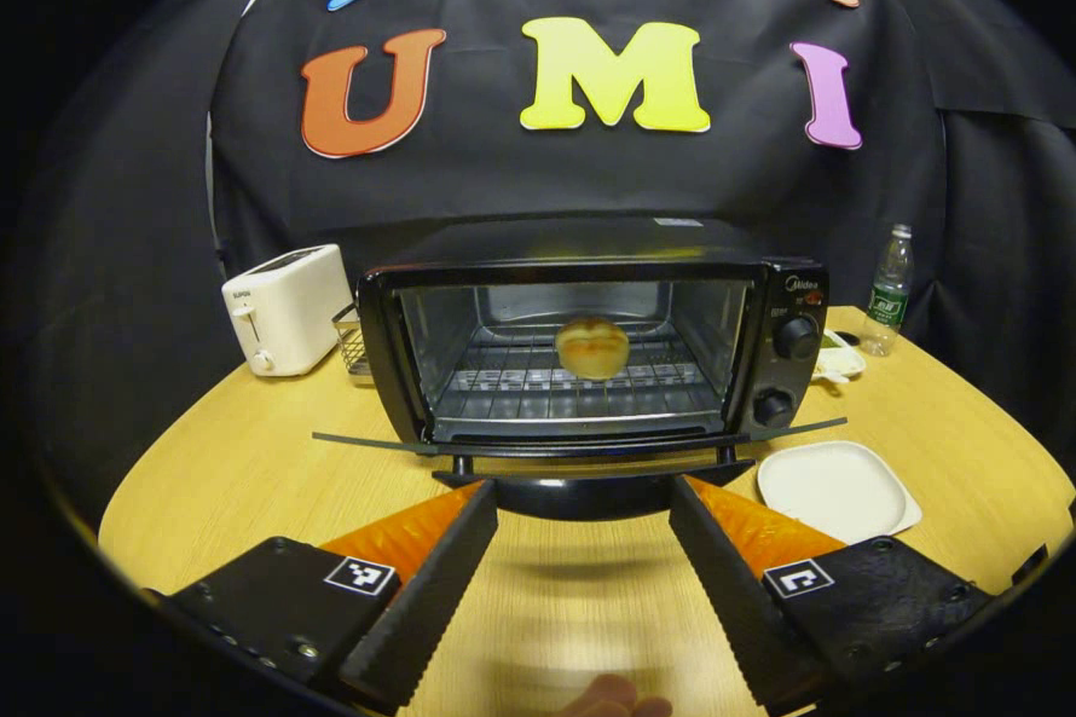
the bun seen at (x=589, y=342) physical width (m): 0.060
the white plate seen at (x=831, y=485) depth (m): 0.249
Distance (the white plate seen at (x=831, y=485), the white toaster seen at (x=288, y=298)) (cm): 61.3
